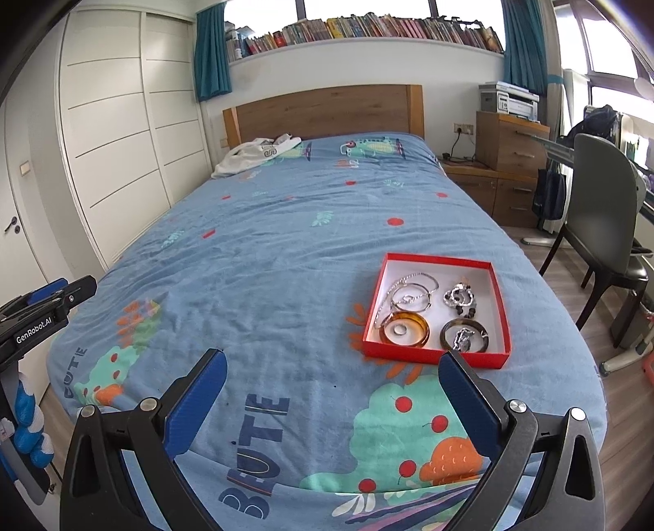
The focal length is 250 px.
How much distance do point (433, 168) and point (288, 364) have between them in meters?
1.240

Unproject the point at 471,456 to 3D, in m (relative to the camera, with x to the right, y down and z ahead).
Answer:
(0.154, 0.196, 0.194)

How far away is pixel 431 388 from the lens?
277 mm

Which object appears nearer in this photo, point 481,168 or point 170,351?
point 170,351

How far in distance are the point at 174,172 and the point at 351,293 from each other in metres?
1.778

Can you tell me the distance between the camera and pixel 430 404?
0.260 metres

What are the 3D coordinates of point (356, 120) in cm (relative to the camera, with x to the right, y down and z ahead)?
(17.3, -116.5, 159.2)

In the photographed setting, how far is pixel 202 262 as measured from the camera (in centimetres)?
57.2

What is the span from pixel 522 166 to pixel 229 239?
1.876m

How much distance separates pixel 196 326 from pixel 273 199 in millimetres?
593

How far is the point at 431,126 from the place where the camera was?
1.573m

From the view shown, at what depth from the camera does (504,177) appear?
53.54 inches

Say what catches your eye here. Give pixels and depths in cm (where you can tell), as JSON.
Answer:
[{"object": "dark bangle", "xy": [464, 337]}, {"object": "wooden dresser", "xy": [511, 143], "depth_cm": 120.3}, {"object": "grey chair", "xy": [605, 204]}, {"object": "chunky silver chain", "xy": [461, 297]}, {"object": "amber bangle", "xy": [404, 330]}, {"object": "red tray", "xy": [498, 305], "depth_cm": 33.2}]

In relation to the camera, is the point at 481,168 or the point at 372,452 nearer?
the point at 372,452

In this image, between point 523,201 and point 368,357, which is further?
point 523,201

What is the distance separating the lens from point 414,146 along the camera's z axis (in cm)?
132.2

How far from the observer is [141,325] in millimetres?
424

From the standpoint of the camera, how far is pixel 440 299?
39.8 cm
